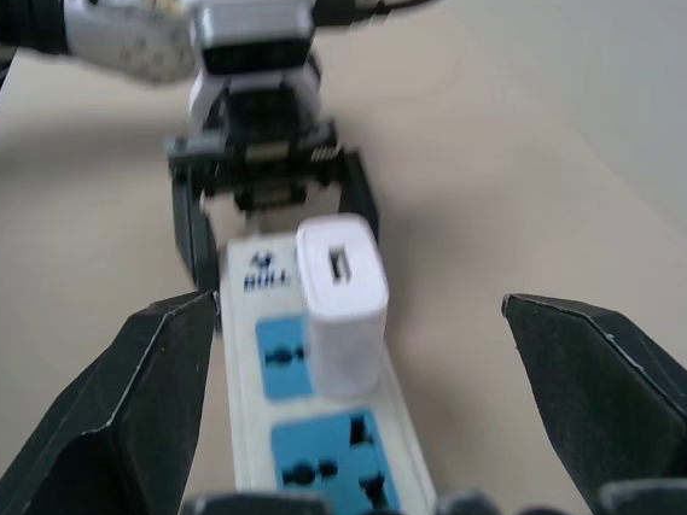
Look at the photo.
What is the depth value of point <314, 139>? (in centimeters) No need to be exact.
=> About 22 centimeters
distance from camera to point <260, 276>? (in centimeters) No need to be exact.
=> About 19 centimeters
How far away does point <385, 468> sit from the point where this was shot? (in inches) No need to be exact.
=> About 6 inches
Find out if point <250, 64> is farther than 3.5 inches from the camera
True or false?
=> True
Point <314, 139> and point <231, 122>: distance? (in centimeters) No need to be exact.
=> About 4 centimeters
